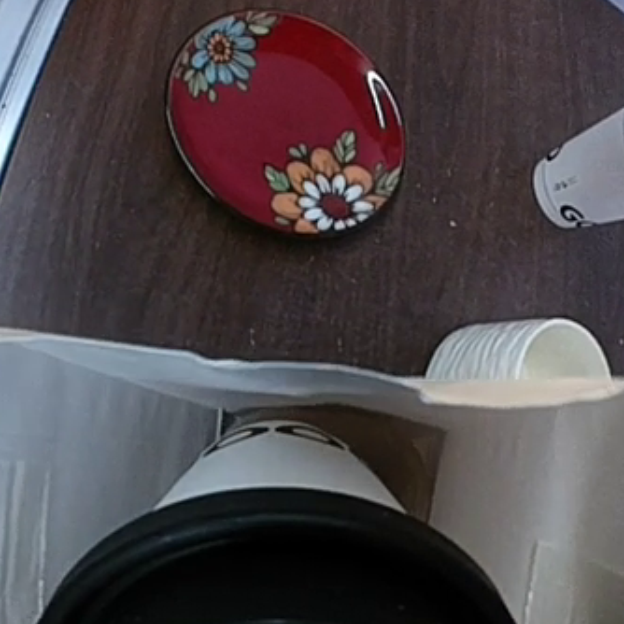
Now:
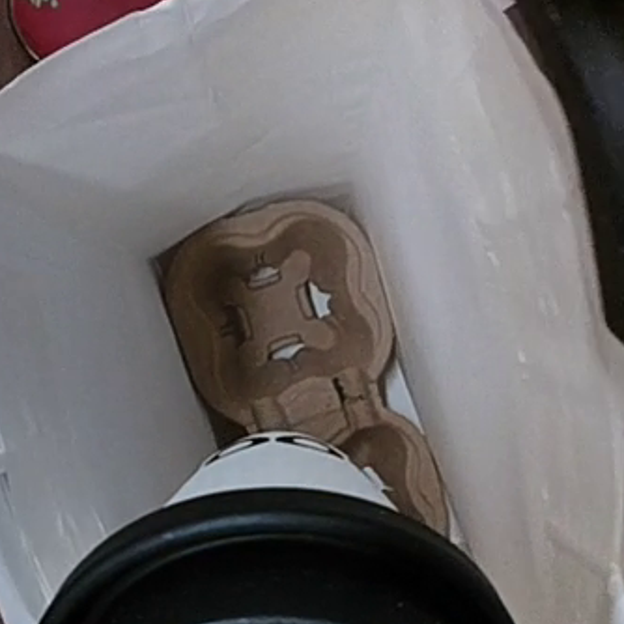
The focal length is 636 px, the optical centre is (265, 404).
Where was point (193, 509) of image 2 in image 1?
on the gripper
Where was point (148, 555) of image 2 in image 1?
on the gripper
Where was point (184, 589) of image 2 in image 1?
on the gripper
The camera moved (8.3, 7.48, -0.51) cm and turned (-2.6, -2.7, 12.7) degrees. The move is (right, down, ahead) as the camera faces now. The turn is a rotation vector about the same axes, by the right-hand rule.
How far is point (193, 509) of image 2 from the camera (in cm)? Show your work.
Match in image 1: it moves with the camera, so can't triangulate
Depth ≈ 8.9 cm
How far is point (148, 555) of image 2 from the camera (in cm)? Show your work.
Match in image 1: it moves with the camera, so can't triangulate
Depth ≈ 8.8 cm
